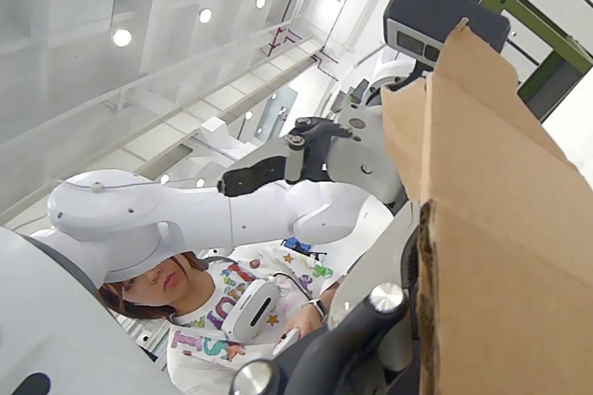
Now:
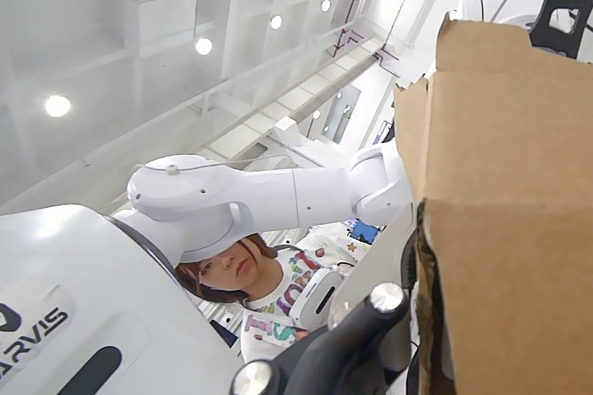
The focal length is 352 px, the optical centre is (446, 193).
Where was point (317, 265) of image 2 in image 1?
[252, 277]
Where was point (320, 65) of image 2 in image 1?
[253, 64]
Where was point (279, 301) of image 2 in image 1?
[210, 315]
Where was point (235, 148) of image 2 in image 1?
[155, 149]
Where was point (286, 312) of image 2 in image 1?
[218, 326]
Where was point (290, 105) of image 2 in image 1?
[219, 105]
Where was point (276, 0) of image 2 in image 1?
out of view
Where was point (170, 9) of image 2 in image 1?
out of view
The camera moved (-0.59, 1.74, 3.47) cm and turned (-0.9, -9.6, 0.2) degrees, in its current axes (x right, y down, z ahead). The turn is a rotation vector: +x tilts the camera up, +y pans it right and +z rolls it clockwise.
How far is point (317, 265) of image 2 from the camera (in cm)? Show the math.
In image 1: (252, 277)
Lens distortion: small
With the camera's turn undone = (252, 277) rotated by (0.9, 9.6, -0.2) degrees = (324, 266)
Disparity in x = 324 − 317 = 7 px, too small to triangulate
Depth by eye ≈ 86.7 cm
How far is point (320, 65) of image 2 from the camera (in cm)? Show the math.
In image 1: (253, 64)
Lens distortion: small
With the camera's turn undone = (253, 64) rotated by (0.9, 9.6, -0.2) degrees = (323, 68)
Disparity in x = 323 − 320 = 3 px, too small to triangulate
Depth by eye ≈ 608.8 cm
